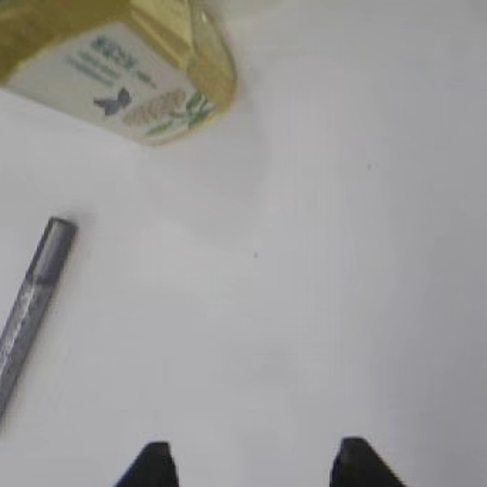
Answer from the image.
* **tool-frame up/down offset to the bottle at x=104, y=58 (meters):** 0.055 up
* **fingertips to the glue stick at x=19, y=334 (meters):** 0.253
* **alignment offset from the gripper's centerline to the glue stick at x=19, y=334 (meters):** 0.110 to the left / 0.079 down
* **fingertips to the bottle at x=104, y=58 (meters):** 0.156
